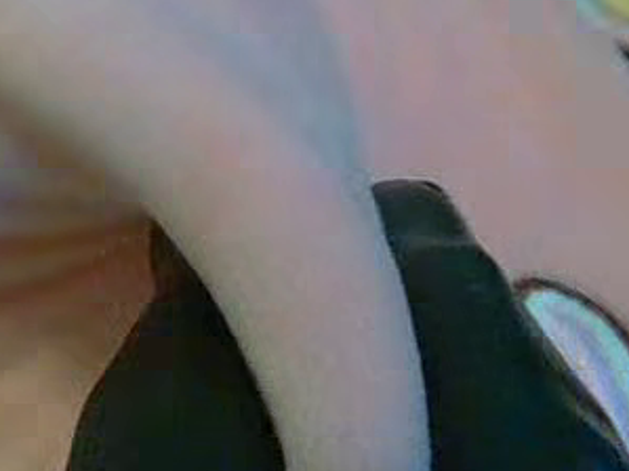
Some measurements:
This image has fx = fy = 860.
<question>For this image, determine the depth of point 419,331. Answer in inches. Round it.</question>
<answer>3</answer>
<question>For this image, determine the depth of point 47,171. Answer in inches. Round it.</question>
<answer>3</answer>
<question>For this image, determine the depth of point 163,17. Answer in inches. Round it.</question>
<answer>3</answer>
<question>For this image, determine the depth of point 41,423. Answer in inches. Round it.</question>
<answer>4</answer>
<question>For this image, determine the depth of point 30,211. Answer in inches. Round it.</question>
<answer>3</answer>
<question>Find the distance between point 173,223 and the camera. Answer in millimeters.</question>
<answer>62</answer>
